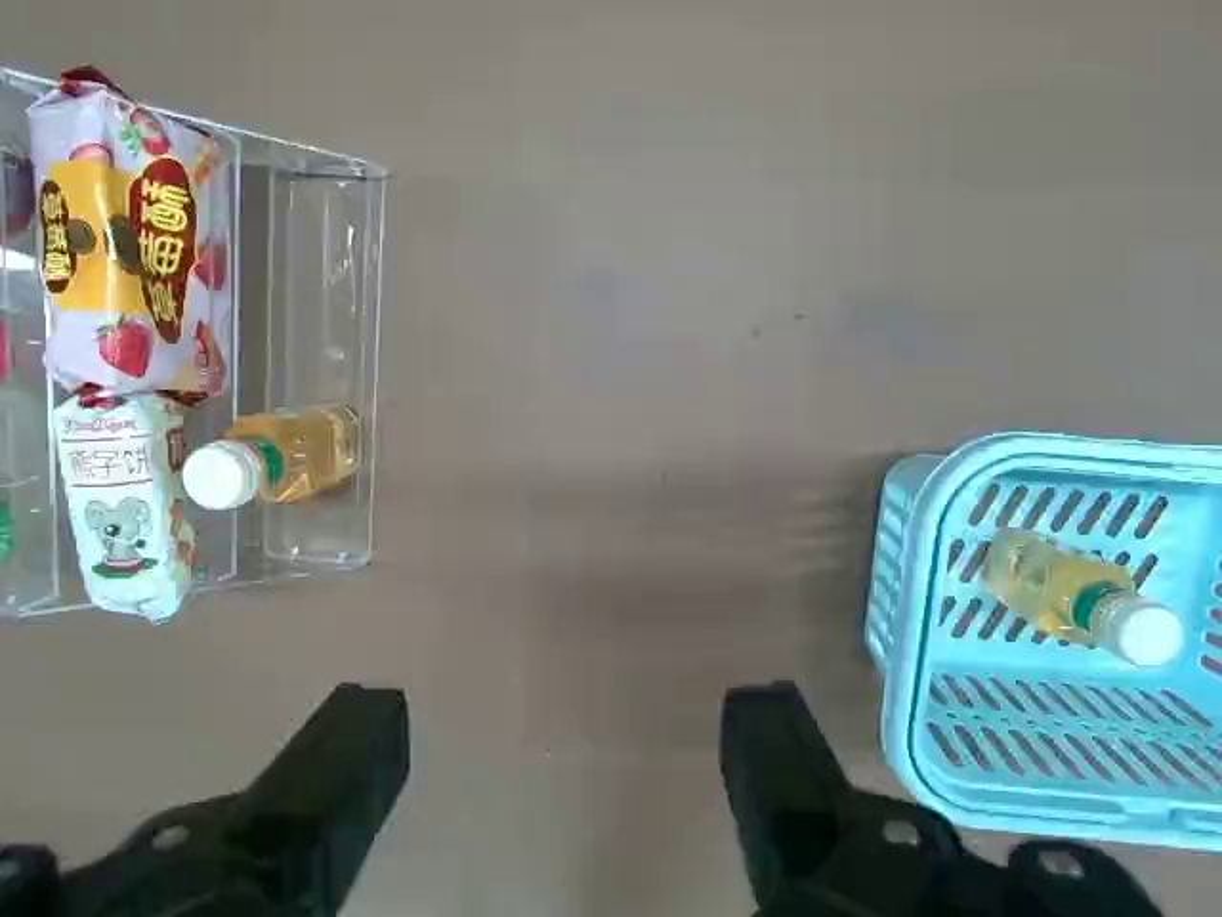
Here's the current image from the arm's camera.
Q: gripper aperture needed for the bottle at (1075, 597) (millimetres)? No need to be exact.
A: About 58 mm.
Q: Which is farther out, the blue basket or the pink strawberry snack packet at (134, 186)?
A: The blue basket.
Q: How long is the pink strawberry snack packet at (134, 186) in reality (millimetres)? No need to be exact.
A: About 162 mm.
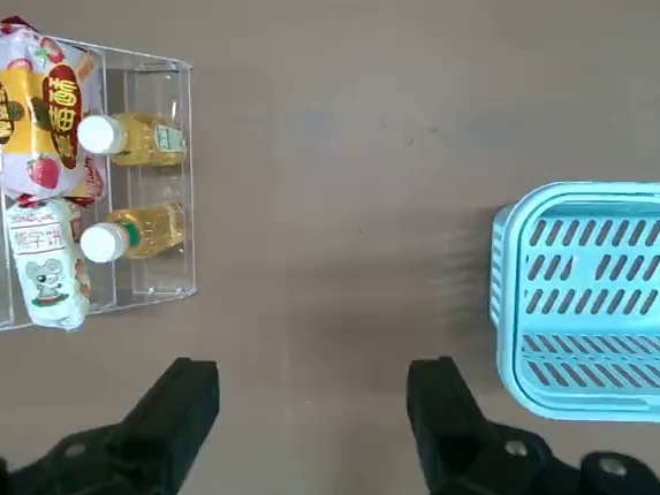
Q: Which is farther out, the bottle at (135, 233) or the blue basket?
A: The blue basket.
